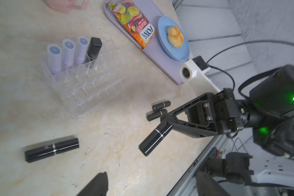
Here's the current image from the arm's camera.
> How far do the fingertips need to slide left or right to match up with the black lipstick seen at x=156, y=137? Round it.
right by 1 centimeter
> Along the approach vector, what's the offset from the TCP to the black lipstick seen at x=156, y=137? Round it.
roughly 8 centimeters
